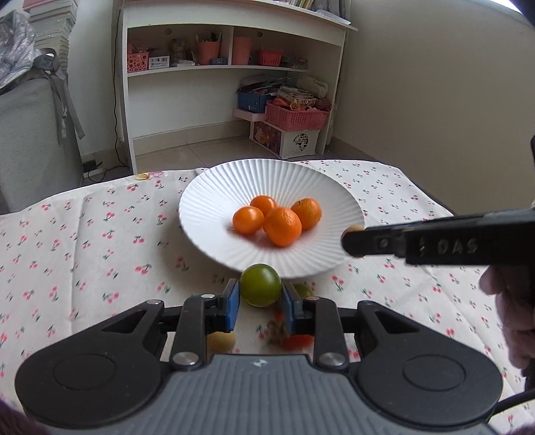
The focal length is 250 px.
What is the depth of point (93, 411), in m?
0.034
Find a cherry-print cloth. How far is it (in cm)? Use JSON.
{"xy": [83, 241], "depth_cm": 24.7}
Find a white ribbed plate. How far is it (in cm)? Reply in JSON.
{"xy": [207, 200], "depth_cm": 29.1}
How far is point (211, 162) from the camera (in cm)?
113.1
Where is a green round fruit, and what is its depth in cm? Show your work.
Location: (260, 284)
Edge pixels: (260, 263), (260, 307)
Span in pixels = 307 - 263 = 44 px
True span ≈ 2.7 cm
Distance = focal length * true span / span in pixels = 250 * 2.7 / 44 = 15.3 cm
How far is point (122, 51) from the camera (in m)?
0.531
